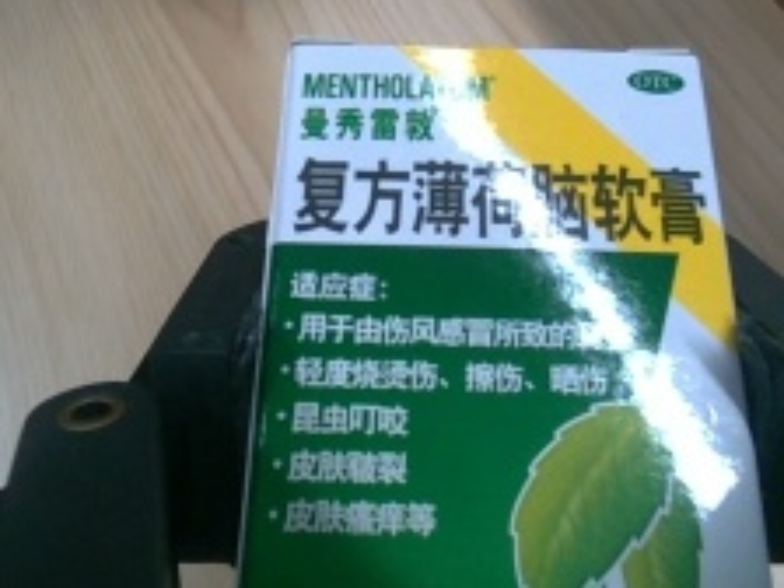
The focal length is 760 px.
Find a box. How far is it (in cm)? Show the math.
Position in the image: (502, 474)
Edges: (265, 344), (734, 357)
Size in the image = √((734 − 265)² + (357 − 344)²) = 469 px
Physical size ≈ 4.6 cm
Distance from the camera = focal length × physical size / size in the image = 760 × 4.6 / 469 = 7.5 cm
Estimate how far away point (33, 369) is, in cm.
15.0
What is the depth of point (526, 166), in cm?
8.2
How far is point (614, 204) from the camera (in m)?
0.081
